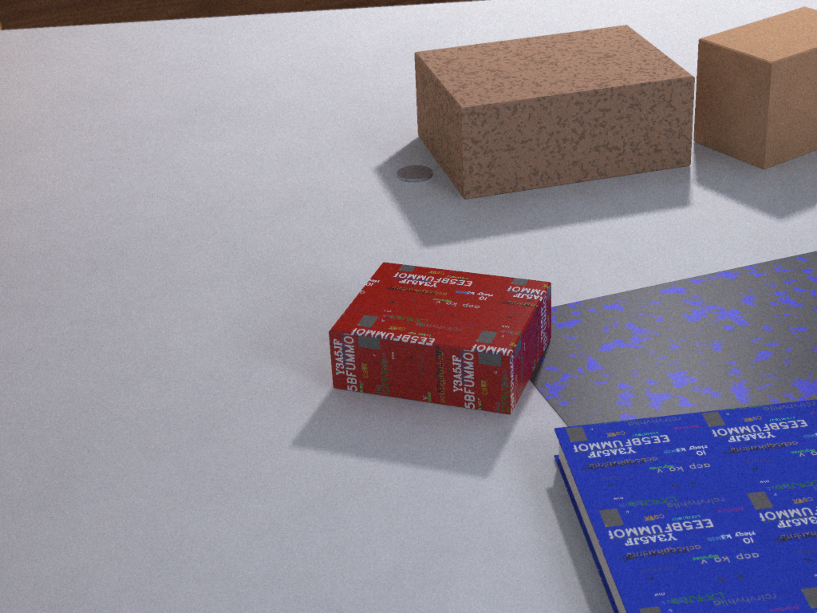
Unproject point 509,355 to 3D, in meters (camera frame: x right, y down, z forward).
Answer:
(0.042, 0.021, 0.627)

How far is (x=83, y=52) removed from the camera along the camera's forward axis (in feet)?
3.60

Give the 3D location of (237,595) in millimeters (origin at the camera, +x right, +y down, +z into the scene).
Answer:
(-62, 105, 544)

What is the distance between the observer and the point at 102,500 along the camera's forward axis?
601 mm

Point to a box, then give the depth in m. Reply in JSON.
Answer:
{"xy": [442, 337], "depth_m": 0.642}

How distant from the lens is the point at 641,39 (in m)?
0.90

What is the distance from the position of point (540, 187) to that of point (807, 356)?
0.22 metres

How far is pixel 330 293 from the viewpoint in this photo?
2.453 feet

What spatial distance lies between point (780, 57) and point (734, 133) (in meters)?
0.06

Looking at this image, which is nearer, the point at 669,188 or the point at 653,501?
the point at 653,501

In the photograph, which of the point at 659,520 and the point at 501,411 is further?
the point at 501,411

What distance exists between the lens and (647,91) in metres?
0.84

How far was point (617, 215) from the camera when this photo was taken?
0.81 metres

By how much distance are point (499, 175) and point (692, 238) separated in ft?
0.39

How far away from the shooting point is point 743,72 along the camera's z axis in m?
0.84

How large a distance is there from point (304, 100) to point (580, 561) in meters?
0.51

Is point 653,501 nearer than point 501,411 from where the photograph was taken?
Yes

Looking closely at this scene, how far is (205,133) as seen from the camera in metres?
0.94
